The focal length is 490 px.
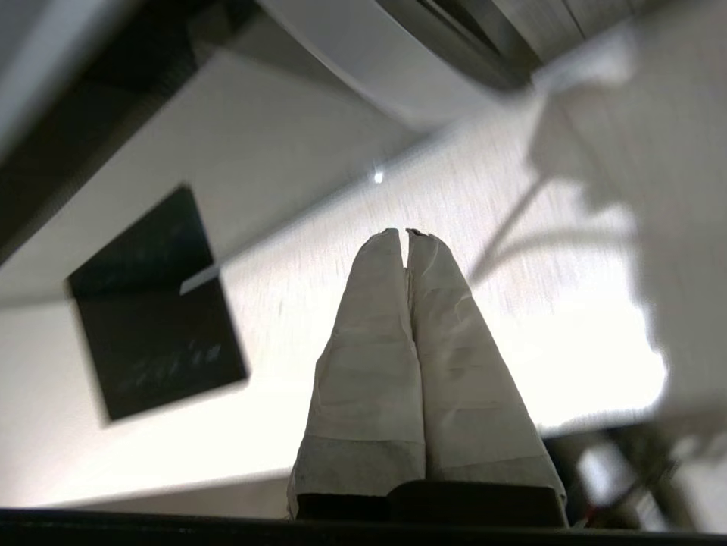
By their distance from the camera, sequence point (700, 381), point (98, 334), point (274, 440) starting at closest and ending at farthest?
point (700, 381), point (274, 440), point (98, 334)

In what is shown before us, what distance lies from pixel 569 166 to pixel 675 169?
61mm

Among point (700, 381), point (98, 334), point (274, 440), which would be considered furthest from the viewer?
point (98, 334)

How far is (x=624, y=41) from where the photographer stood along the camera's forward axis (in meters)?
0.302

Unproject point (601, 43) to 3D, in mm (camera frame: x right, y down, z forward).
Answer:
(151, -146, 310)

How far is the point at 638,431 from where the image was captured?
324 millimetres

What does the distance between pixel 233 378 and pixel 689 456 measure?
0.429 m

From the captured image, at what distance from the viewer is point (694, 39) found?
282mm

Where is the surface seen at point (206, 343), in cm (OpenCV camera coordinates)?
(-18.5, 8.4, 56.5)

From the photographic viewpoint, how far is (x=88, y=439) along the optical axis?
0.784 metres

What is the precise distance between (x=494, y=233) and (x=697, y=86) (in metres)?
0.148

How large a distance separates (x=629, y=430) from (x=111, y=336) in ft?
2.148

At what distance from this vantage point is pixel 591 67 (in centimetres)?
31.4

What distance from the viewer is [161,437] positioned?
652 mm

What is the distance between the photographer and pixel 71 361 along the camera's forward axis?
2.574ft

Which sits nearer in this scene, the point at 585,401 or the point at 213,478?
the point at 585,401

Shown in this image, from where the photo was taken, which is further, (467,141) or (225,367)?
(225,367)

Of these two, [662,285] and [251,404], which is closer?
[662,285]

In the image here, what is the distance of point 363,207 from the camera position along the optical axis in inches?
16.67

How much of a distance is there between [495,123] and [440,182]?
0.194 feet

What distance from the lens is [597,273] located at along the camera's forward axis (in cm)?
32.6

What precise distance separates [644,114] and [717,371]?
163 millimetres

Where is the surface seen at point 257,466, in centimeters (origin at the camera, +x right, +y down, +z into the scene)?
(-12.1, 22.0, 54.4)
